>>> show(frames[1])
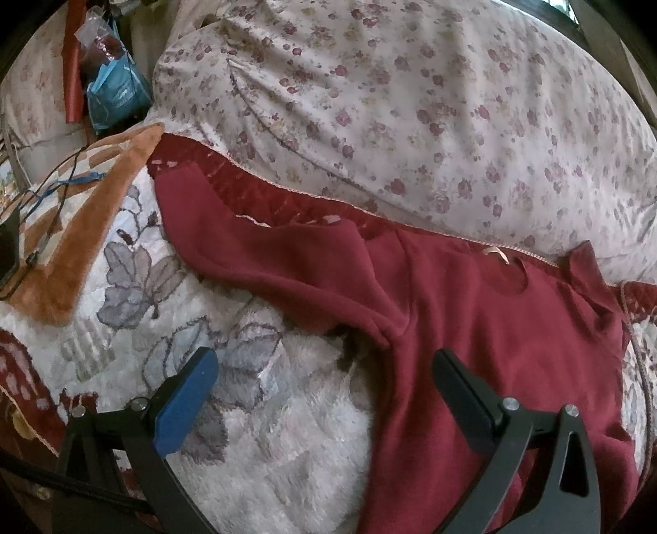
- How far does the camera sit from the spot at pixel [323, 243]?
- The spot at pixel [323, 243] is at a depth of 21.8 cm.
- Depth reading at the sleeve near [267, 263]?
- Relative to the camera, the sleeve near [267, 263] sits at a depth of 23.3 cm.
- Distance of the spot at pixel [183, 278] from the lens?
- Measured from the camera, the spot at pixel [183, 278] is 25.9 cm away.
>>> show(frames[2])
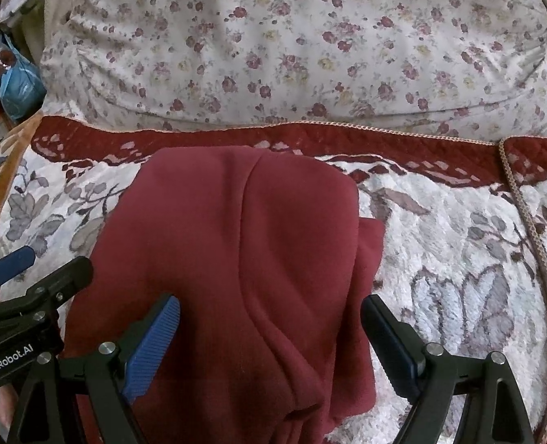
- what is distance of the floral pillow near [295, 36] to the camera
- From the lens, the floral pillow near [295, 36] is about 32.8 cm away.
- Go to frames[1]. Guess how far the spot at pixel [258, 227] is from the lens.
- From where the picture was taken, the spot at pixel [258, 227] is about 31.8 cm away.
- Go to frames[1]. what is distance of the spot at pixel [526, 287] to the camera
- From the look of it, the spot at pixel [526, 287] is 26.0 cm from the camera.
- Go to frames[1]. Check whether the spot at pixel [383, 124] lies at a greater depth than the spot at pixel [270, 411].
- yep
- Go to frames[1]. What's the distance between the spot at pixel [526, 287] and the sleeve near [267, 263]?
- The distance of the spot at pixel [526, 287] from the sleeve near [267, 263] is about 32.6 cm.
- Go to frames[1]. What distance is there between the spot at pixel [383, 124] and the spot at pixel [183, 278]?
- The real-world distance between the spot at pixel [383, 124] and the spot at pixel [183, 278] is approximately 36.3 cm.
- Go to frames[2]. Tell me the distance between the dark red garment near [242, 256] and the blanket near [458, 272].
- The dark red garment near [242, 256] and the blanket near [458, 272] sit about 18.5 cm from each other.
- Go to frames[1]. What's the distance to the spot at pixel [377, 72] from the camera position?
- The camera is separated from the spot at pixel [377, 72] by 31.9 cm.
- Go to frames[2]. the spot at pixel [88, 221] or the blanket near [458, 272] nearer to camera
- Of the spot at pixel [88, 221] and the blanket near [458, 272], the one in front from the camera's view is the blanket near [458, 272].
